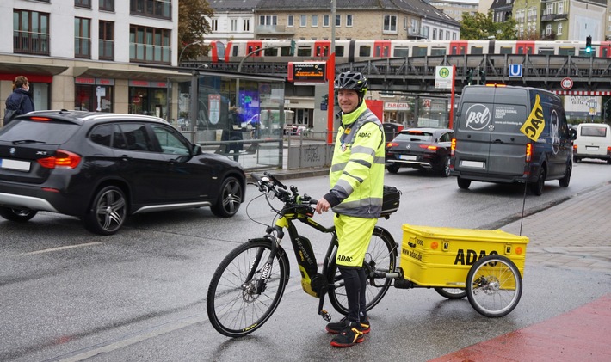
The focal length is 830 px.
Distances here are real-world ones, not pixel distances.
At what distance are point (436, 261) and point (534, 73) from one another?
57.1 meters

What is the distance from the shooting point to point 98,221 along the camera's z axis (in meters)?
10.5

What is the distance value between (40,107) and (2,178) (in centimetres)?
3826

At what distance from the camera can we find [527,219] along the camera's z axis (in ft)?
47.5

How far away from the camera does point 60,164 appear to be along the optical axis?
10.2 m

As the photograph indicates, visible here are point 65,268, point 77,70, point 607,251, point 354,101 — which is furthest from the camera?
point 77,70

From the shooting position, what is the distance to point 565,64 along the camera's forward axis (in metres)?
59.5

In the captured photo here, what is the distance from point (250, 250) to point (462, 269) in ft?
6.29

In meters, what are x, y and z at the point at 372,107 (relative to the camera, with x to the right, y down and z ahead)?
(3.56, -3.91, 44.53)

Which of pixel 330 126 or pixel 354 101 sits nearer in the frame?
pixel 354 101

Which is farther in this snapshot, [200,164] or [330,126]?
[330,126]

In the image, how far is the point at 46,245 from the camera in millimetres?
9680

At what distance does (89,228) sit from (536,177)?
11.4m

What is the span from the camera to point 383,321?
6.65 meters

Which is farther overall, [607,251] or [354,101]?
[607,251]

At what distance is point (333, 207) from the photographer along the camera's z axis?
567 centimetres

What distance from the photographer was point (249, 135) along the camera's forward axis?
70.3ft

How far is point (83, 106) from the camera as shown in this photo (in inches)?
1939

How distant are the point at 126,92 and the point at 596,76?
1285 inches

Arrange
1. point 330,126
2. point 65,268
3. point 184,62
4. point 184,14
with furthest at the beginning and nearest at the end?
point 184,62, point 184,14, point 330,126, point 65,268

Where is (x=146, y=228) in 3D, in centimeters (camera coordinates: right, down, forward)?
(-218, 65, 1143)

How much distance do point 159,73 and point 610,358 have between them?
157ft

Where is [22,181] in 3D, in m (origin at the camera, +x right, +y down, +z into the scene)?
(-3.49, 0.01, 10.30)
